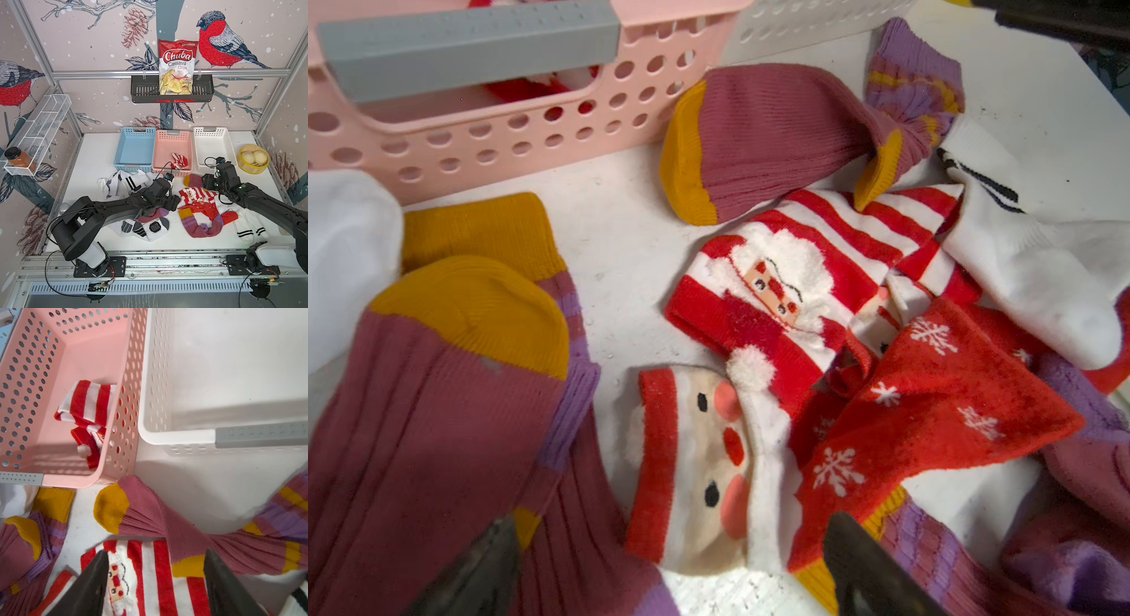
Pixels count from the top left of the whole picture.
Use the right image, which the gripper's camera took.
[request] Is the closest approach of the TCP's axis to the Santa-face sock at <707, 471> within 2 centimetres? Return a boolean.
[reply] false
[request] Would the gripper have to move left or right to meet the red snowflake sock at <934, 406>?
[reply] right
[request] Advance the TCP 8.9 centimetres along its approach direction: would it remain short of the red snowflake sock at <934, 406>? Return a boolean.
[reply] false
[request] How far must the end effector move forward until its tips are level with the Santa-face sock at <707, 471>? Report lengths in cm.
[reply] 4.6 centimetres
